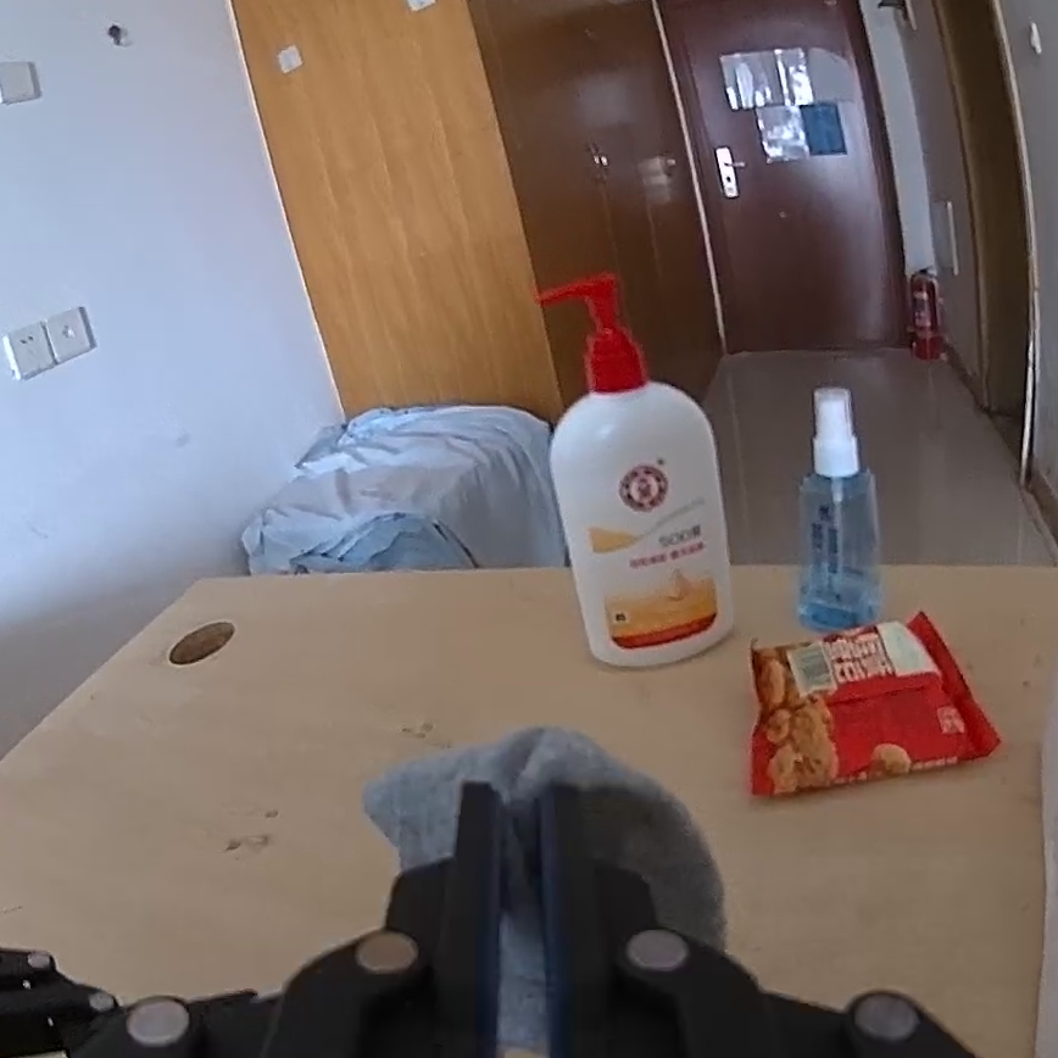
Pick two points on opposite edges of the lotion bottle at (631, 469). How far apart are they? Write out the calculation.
True size: about 7.9 cm
Opposite edges: (552, 483), (716, 456)
Apparent size = sqrt((716 - 552)^2 + (483 - 456)^2) = 166 px
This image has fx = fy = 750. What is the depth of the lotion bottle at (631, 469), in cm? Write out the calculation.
Distance = focal length * true size / apparent size = 750 * 7.9 / 166 = 35.7 cm
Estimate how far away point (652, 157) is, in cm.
248.9
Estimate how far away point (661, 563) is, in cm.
35.7
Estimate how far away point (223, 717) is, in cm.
44.5
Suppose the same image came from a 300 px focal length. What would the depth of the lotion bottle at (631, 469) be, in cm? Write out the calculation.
Distance = focal length * true size / apparent size = 300 * 7.9 / 166 = 14.3 cm
